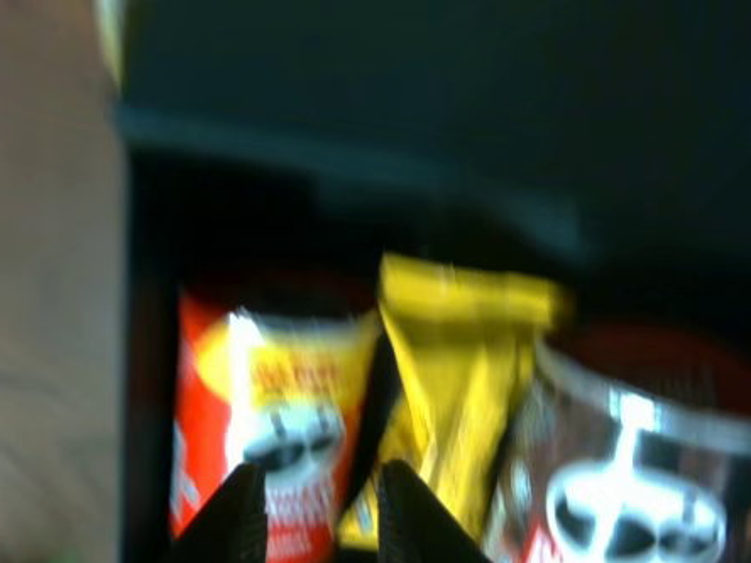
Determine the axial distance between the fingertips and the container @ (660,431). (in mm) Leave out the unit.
40
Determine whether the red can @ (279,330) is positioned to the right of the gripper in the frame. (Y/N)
N
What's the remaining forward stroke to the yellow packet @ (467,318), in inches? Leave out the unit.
3.7
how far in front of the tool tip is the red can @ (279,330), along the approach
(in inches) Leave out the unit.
3.0
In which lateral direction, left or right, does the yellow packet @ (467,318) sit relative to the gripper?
right
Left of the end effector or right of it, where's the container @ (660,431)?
right
